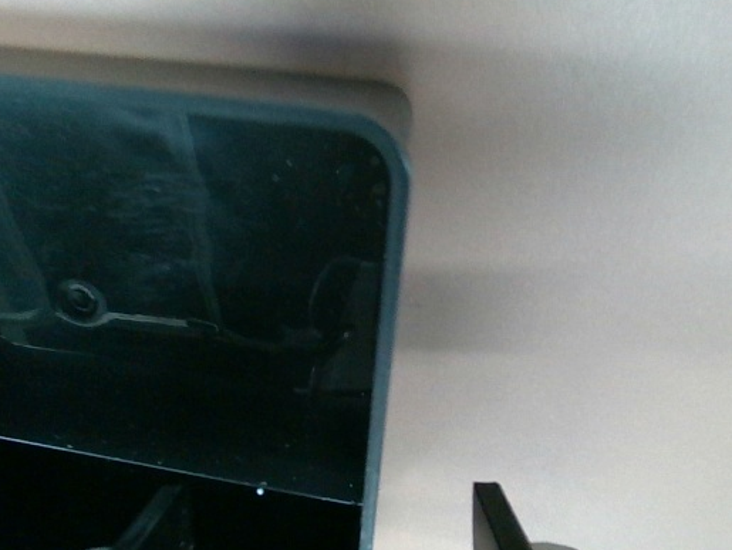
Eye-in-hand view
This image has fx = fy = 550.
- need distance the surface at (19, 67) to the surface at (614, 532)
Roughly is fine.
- 316 mm.
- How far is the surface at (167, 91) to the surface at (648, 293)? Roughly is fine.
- 185 mm.
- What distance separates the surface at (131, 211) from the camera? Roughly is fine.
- 219 mm.
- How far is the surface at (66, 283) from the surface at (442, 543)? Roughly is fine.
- 237 mm.
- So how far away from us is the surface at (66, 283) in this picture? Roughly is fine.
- 250 mm.
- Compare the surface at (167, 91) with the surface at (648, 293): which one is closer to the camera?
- The surface at (167, 91).
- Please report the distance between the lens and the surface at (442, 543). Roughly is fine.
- 300 mm.
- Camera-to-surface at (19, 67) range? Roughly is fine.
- 153 mm.
